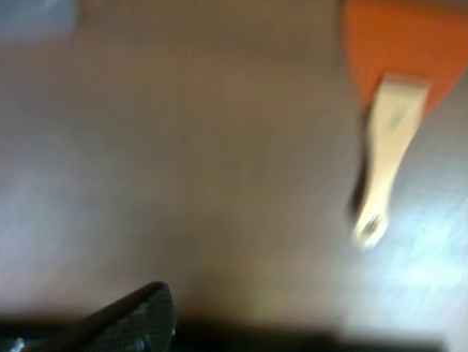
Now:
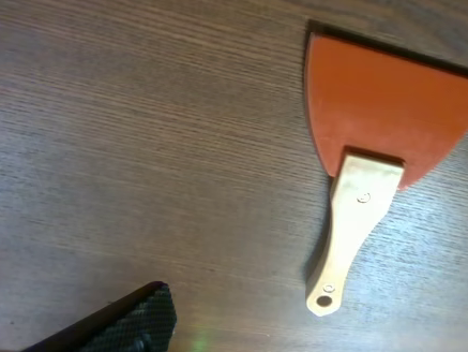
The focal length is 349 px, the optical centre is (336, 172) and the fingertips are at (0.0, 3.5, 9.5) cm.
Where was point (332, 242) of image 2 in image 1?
[372, 171]
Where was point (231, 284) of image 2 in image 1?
[284, 227]
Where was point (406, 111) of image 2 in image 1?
[423, 44]
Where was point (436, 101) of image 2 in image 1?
[444, 33]
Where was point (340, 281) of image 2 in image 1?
[383, 204]
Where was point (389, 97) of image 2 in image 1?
[408, 34]
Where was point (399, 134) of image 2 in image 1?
[420, 64]
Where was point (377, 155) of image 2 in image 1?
[404, 82]
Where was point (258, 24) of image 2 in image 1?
out of view
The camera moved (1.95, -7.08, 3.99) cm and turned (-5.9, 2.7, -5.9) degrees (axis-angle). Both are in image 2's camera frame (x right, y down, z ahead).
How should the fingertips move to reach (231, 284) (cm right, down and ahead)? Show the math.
In image 1: (284, 227)
Lens distortion: small
Without the rotation = (284, 227) rotated by (5.9, -2.7, 5.9) degrees = (264, 185)
Parallax in y = 185 − 284 = -99 px
Pixels from centre = 185 − 172 = 13 px
Depth = (focal length × move down − pixels from centre × move ahead) / parallax = (349 × (-7.08) − 13 × 3.99) / (-99) = (-2470.92 − 51.87) / (-99) = -2522.79 / (-99) = 25.5 cm
Right of the camera = (x − centre x) × depth / focal length = (231 − 336) × 25.5 / 349 = -7.7 cm
Down from the camera = (y − centre y) × depth / focal length = (284 − 172) × 25.5 / 349 = 8.2 cm
From the fingertips = (right, down, depth) − fingertips = (-7.7, 8.2, 25.5) − (0.0, 3.5, 9.5) = (-7.7, 4.7, 16.0) cm
Would the fingertips close on that exact spot? no
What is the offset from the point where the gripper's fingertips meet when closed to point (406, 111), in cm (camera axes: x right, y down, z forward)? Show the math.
In image 1: (423, 44)
Lens distortion: small
Without the rotation = (423, 44) rotated by (5.9, -2.7, 5.9) degrees = (424, 13)
Parallax in y = 13 − 111 = -98 px
Pixels from centre = 13 − 172 = -159 px
Depth = (focal length × move down − pixels from centre × move ahead) / parallax = (349 × (-7.08) − (-159) × 3.99) / (-98) = (-2470.92 − (-634.41)) / (-98) = -1836.51 / (-98) = 18.7 cm
Right of the camera = (x − centre x) × depth / focal length = (406 − 336) × 18.7 / 349 = 3.8 cm
Down from the camera = (y − centre y) × depth / focal length = (111 − 172) × 18.7 / 349 = -3.3 cm
From the fingertips = (right, down, depth) − fingertips = (3.8, -3.3, 18.7) − (0.0, 3.5, 9.5) = (3.8, -6.8, 9.2) cm
Would the fingertips close on that exact spot? no
